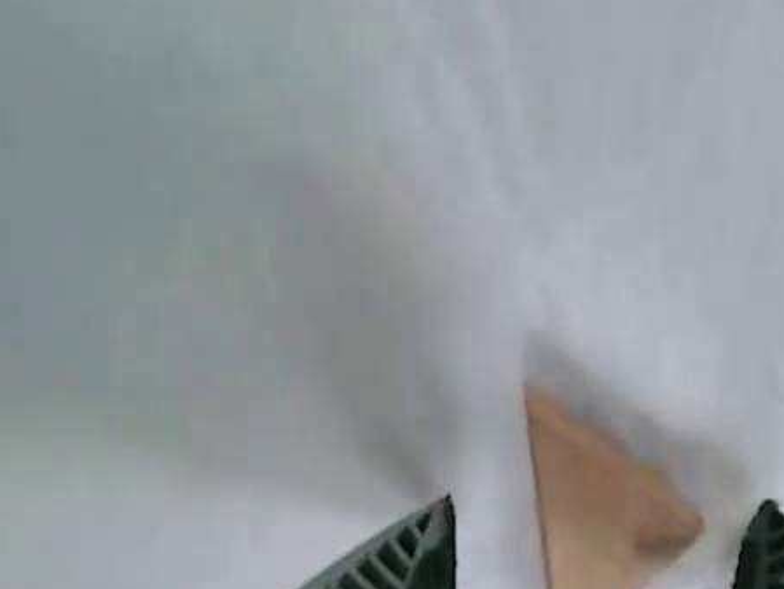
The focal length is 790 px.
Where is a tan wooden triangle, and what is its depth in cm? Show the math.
Position in the image: (596, 546)
Endpoints: (540, 527), (695, 508)
Span in the image = √((695 - 540)² + (527 - 508)²) = 156 px
True span ≈ 2.6 cm
Distance = focal length · true span / span in the image = 790 · 2.6 / 156 = 13.2 cm
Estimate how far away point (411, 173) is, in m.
0.111
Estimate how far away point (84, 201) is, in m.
0.112
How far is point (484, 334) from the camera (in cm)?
12.1
